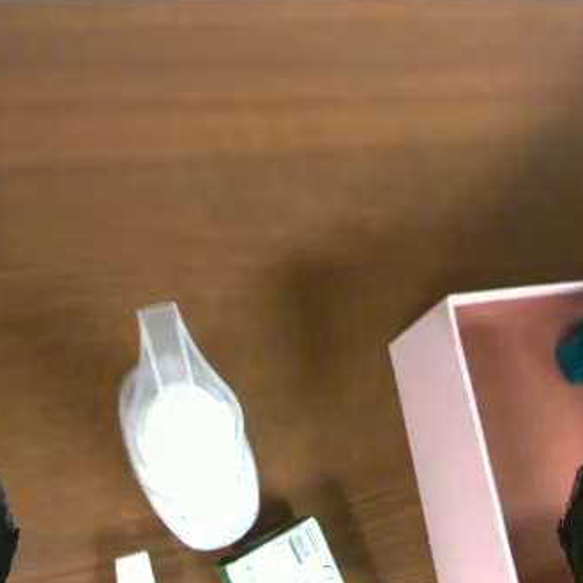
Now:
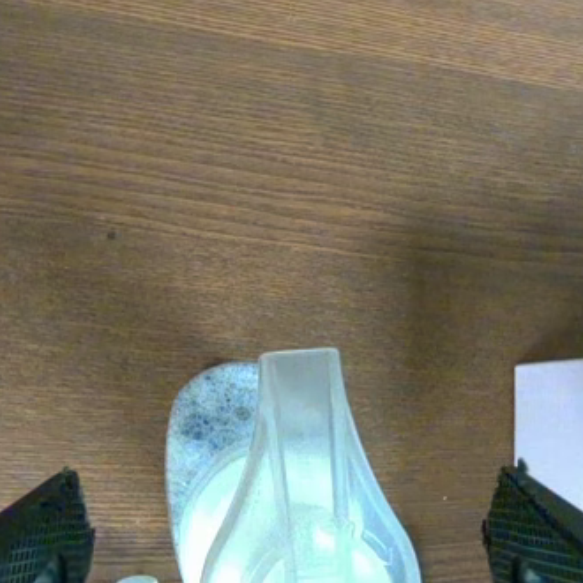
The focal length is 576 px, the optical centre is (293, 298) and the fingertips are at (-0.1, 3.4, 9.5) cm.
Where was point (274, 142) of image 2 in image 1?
[176, 223]
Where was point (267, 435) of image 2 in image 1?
[141, 353]
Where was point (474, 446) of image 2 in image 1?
[371, 411]
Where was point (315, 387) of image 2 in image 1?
[167, 327]
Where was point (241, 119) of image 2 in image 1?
[149, 213]
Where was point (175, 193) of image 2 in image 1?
[110, 274]
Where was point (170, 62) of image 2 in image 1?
[92, 184]
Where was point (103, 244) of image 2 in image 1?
[65, 320]
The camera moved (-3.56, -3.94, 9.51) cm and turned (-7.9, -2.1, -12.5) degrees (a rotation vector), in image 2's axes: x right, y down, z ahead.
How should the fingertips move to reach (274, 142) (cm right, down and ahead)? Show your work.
Same point in image 1: (176, 223)
Lens distortion: small
Without the rotation = (176, 223) rotated by (7.9, 2.1, 12.5) degrees = (223, 119)
Shift in x = 223 - 274 = -51 px
Pixels from centre = 223 - 293 = -70 px
Depth = (focal length * move right - pixels from centre * move ahead) / shift = (576 * (-3.56) - (-70) * 9.51) / (-51) = (-2050.56 - (-665.7)) / (-51) = -1384.86 / (-51) = 27.2 cm
Right of the camera = (x - centre x) * depth / focal length = (274 - 293) * 27.2 / 576 = -0.9 cm
Down from the camera = (y - centre y) * depth / focal length = (142 - 298) * 27.2 / 576 = -7.4 cm
From the fingertips = (right, down, depth) - fingertips = (-0.9, -7.4, 27.2) - (-0.1, 3.4, 9.5) = (-0.8, -10.8, 17.7) cm
Between the fingers? no
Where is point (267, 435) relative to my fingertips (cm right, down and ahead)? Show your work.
Same point in image 1: (141, 353)
Lens distortion: small
Without the rotation = (141, 353) rotated by (7.9, 2.1, 12.5) degrees = (164, 242)
Shift in y = 242 - 435 = -193 px
Pixels from centre = 242 - 298 = -56 px
Depth = (focal length * move down - pixels from centre * move ahead) / shift = (576 * (-3.94) - (-56) * 9.51) / (-193) = (-2269.44 - (-532.56)) / (-193) = -1736.88 / (-193) = 9.0 cm
Right of the camera = (x - centre x) * depth / focal length = (267 - 293) * 9.0 / 576 = -0.4 cm
Down from the camera = (y - centre y) * depth / focal length = (435 - 298) * 9.0 / 576 = 2.1 cm
From the fingertips = (right, down, depth) - fingertips = (-0.4, 2.1, 9.0) - (-0.1, 3.4, 9.5) = (-0.3, -1.3, -0.5) cm
Between the fingers? maybe
